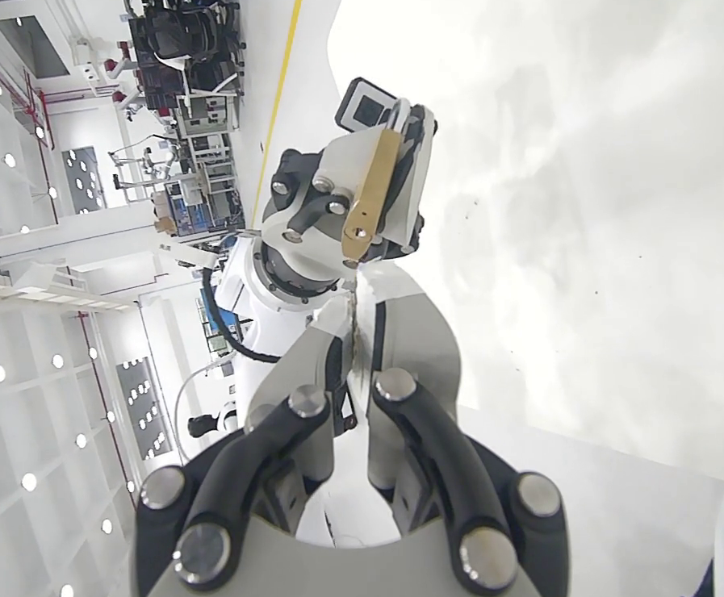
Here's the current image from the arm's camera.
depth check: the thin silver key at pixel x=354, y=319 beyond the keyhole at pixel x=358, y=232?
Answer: No
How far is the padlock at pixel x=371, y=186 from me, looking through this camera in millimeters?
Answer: 142 millimetres
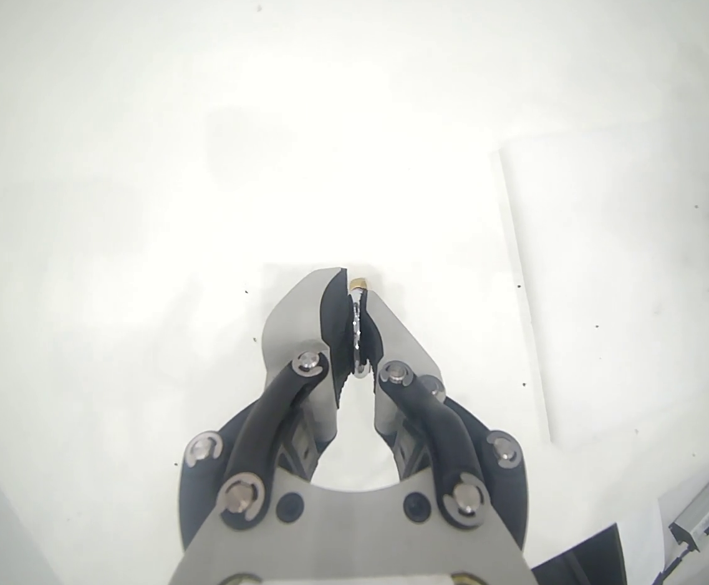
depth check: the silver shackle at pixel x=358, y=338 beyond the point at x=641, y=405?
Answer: No
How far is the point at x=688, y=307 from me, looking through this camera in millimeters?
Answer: 188 millimetres
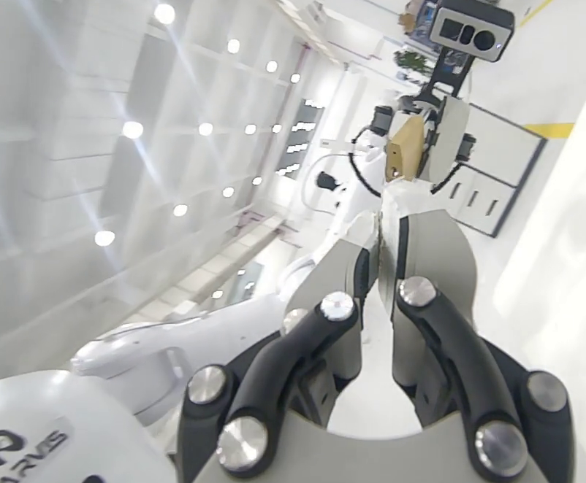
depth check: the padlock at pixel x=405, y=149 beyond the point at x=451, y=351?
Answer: Yes
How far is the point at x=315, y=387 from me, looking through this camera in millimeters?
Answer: 86 millimetres
